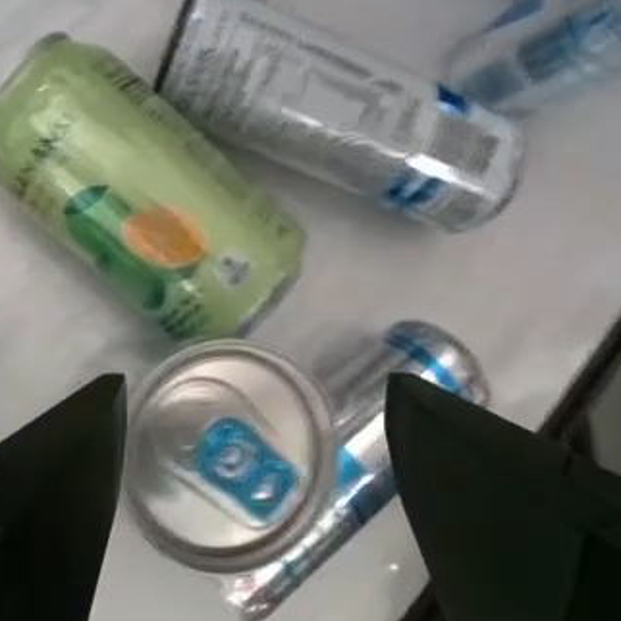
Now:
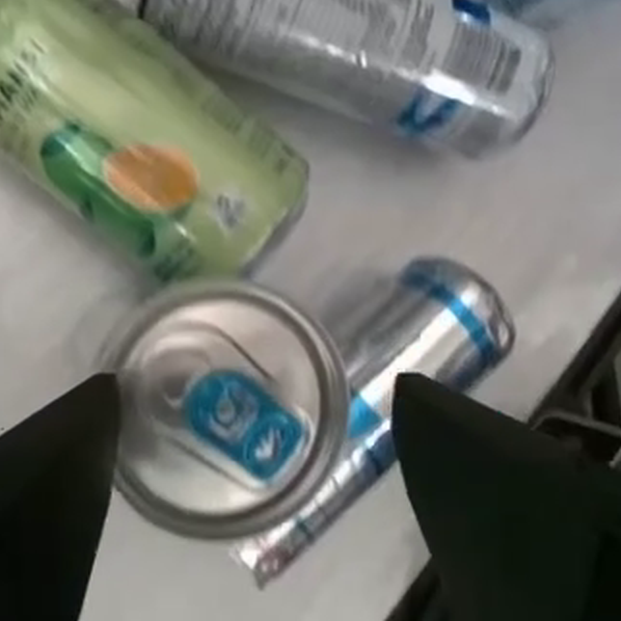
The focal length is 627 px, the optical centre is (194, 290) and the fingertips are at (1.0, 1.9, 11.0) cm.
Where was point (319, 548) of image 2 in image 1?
[304, 591]
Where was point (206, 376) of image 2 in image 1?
[214, 425]
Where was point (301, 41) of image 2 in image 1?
[301, 122]
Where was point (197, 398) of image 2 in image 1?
[206, 444]
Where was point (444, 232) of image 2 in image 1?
[426, 298]
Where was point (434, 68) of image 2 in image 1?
[420, 151]
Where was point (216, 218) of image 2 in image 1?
[221, 277]
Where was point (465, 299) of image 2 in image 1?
[444, 361]
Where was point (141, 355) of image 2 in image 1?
[158, 404]
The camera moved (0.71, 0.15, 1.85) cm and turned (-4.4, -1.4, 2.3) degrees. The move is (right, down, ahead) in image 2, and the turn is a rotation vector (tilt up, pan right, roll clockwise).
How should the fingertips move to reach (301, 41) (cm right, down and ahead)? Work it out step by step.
Match in image 1: (301, 122)
Lens distortion: small
Without the rotation = (301, 122) rotated by (4.4, 1.4, -2.3) degrees = (312, 64)
Parallax in y = 64 − 41 = 23 px
Pixels from centre = 64 − 290 = -226 px
Depth = (focal length × move down − pixels from centre × move ahead) ÷ parallax = (627 × 0.15 − (-226) × 1.85) ÷ 23 = (94.05 − (-418.1)) ÷ 23 = 512.15 ÷ 23 = 22.3 cm
Right of the camera = (x − centre x) × depth ÷ focal length = (301 − 194) × 22.3 ÷ 627 = 3.8 cm
Down from the camera = (y − centre y) × depth ÷ focal length = (41 − 290) × 22.3 ÷ 627 = -8.9 cm
Offset = (right, down, depth) − fingertips = (3.8, -8.9, 22.3) − (1.0, 1.9, 11.0) = (2.8, -10.8, 11.3) cm
Would the fingertips close on that exact spot? no
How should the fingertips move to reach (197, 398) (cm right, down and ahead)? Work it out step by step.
Match in image 1: (206, 444)
Lens distortion: small
Without the rotation = (206, 444) rotated by (4.4, 1.4, -2.3) degrees = (226, 393)
Parallax in x = 226 − 197 = 29 px
Pixels from centre = 226 − 194 = 32 px
Depth = (focal length × move right − pixels from centre × move ahead) ÷ parallax = (627 × 0.71 − 32 × 1.85) ÷ 29 = (445.17 − 59.2) ÷ 29 = 385.97 ÷ 29 = 13.3 cm
Right of the camera = (x − centre x) × depth ÷ focal length = (197 − 194) × 13.3 ÷ 627 = 0.1 cm
Down from the camera = (y − centre y) × depth ÷ focal length = (398 − 290) × 13.3 ÷ 627 = 2.3 cm
Offset = (right, down, depth) − fingertips = (0.1, 2.3, 13.3) − (1.0, 1.9, 11.0) = (-0.9, 0.4, 2.3) cm
Would the fingertips close on that exact spot? no
